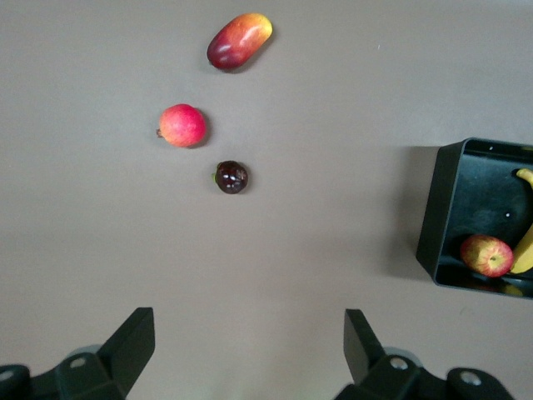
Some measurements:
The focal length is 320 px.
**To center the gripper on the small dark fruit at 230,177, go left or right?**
left

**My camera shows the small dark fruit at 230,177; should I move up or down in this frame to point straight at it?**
up

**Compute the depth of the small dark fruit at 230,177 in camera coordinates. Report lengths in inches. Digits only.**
22.5

